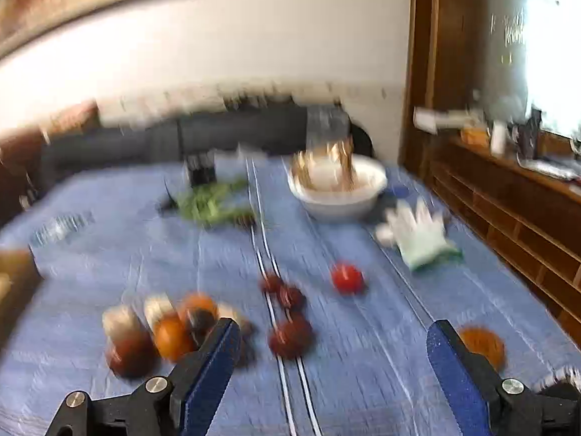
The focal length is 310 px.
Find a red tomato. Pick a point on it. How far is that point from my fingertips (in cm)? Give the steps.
Where the fingertips would meet: pixel (334, 325), depth ≈ 12.9 cm
Red tomato: pixel (347, 278), depth ≈ 30.4 cm
Ahead = object depth − fingertip depth = 30.4 − 12.9 = 17.5 cm
Right of the fingertips ≈ 1.4 cm
Down from the fingertips ≈ 0.1 cm
Distance = √(ahead² + right² + down²) = √(17.5² + 1.4² + 0.1²) = 17.6 cm
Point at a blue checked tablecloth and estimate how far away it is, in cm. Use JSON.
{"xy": [367, 396], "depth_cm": 20.3}
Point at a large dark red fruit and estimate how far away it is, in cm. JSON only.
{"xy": [290, 336], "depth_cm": 23.1}
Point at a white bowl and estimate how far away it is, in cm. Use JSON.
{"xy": [337, 190], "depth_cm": 45.1}
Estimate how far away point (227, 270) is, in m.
0.334
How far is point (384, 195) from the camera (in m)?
0.552
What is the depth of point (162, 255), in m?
0.350
